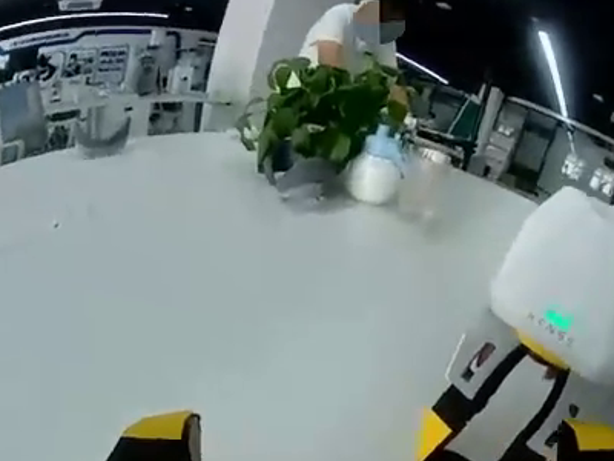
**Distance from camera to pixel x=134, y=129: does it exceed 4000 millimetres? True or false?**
false

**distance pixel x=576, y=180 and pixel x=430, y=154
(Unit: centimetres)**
486 centimetres

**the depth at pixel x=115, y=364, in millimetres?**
210 millimetres

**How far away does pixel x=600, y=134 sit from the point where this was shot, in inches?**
123 inches

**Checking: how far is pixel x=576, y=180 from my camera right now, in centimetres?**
358 centimetres

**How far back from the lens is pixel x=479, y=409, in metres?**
0.15 metres

